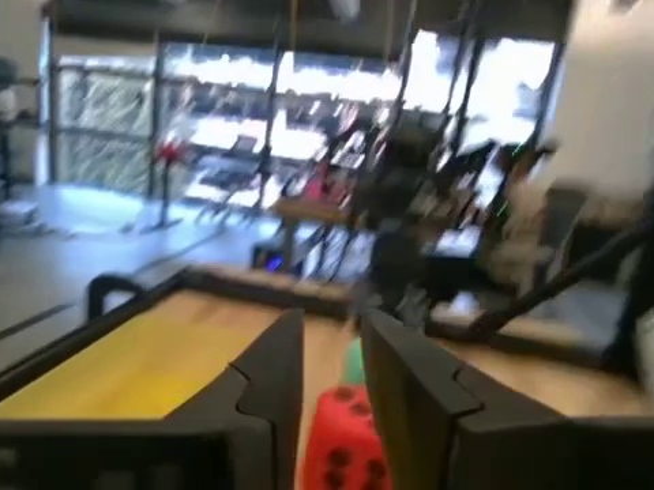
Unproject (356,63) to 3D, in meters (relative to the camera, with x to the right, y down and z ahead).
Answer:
(0.254, -1.624, 3.975)

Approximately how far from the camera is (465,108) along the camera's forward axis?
3518 millimetres

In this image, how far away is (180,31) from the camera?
4.209 metres

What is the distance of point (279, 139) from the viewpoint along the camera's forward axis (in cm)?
425.7

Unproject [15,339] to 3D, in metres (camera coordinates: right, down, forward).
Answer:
(-1.578, 0.479, 2.112)

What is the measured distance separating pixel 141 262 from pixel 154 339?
3286mm

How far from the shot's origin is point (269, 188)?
436.8cm

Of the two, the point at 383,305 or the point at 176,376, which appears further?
the point at 383,305

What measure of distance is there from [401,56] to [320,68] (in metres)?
0.734

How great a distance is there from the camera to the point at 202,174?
14.723 ft

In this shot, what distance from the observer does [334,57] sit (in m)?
4.012

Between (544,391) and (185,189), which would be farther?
(185,189)

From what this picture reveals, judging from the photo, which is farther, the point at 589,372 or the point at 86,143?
the point at 86,143

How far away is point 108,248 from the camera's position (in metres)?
3.724

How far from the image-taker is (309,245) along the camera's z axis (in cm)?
285.5

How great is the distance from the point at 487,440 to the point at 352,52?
4294 mm

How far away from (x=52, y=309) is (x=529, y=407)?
116.54 inches
